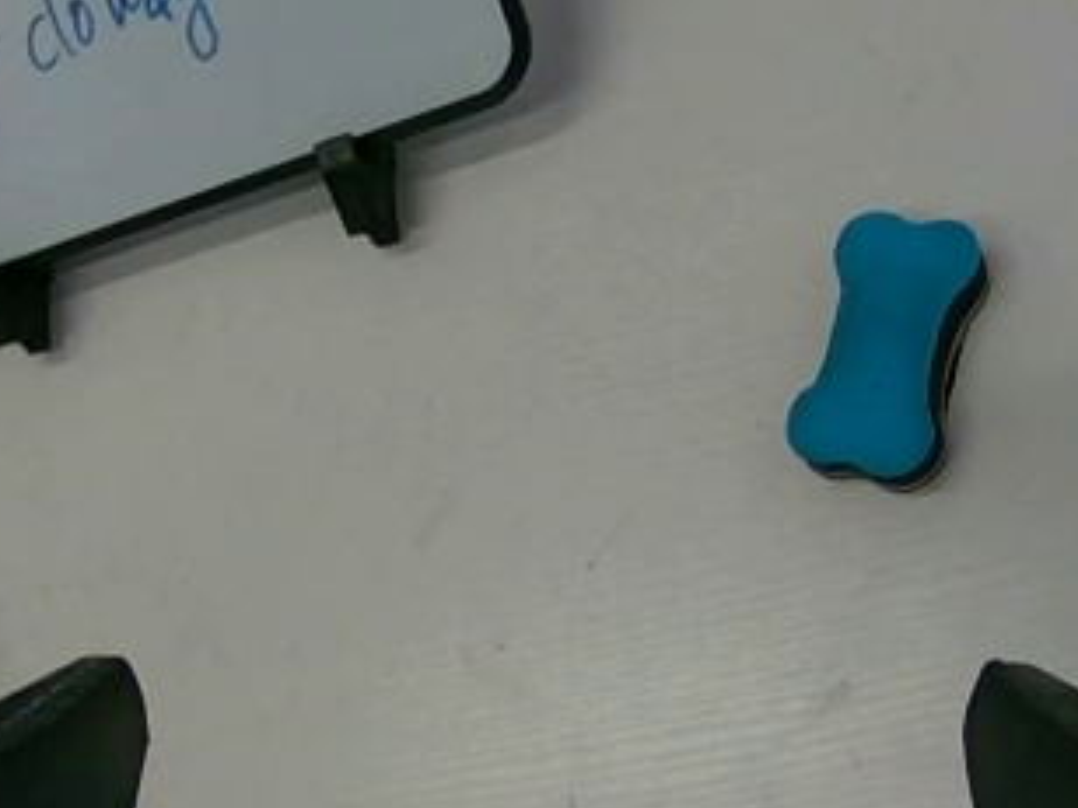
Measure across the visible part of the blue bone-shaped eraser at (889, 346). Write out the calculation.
True size ≈ 6.9 cm
Opposite edges: (857, 475), (920, 223)
Size in pixels = √((920 − 857)² + (475 − 223)²) = 260 px
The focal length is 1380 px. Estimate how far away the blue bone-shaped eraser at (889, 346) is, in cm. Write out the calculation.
Depth = focal length × true size / size in pixels = 1380 × 6.9 / 260 = 36.6 cm
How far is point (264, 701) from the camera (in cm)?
43.5
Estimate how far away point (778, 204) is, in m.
0.403
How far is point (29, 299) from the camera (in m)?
0.493
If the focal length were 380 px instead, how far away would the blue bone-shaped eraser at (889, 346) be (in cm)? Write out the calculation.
Depth = focal length × true size / size in pixels = 380 × 6.9 / 260 = 10.1 cm
